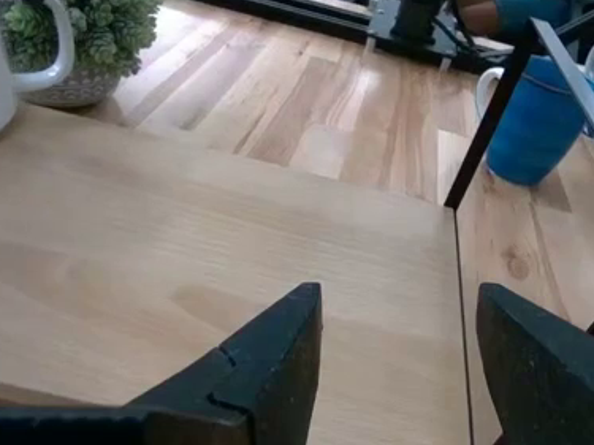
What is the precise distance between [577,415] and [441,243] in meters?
0.260

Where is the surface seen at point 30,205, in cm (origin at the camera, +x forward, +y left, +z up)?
(29.1, 14.0, 0.9)

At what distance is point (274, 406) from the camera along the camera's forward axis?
67 millimetres

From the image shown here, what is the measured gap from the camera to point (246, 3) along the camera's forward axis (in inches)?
28.92

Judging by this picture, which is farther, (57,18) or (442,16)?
(442,16)

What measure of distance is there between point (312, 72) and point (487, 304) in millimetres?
555

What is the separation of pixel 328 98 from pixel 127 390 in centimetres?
41.6

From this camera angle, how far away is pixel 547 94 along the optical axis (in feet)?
1.358

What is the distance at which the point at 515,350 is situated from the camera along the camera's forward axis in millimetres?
82

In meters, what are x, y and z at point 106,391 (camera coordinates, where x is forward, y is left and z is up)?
(0.212, 0.074, -0.067)

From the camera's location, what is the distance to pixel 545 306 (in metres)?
0.351

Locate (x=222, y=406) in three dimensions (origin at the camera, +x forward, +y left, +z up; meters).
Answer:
(0.061, 0.008, -0.021)

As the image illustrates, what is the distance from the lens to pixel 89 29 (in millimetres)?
387

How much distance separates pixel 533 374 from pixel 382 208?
0.265 m

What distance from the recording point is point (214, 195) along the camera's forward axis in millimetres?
321

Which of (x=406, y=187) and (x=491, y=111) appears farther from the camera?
(x=406, y=187)

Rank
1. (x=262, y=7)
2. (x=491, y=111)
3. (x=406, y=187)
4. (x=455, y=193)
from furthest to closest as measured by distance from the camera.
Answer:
(x=262, y=7)
(x=406, y=187)
(x=455, y=193)
(x=491, y=111)

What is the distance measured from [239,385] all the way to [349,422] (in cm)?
16.4

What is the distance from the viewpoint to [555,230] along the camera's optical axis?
429 mm

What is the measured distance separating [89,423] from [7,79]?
13.94 inches

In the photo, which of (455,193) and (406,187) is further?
(406,187)

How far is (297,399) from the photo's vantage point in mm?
79

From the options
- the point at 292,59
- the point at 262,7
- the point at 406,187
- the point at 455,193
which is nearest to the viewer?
the point at 455,193
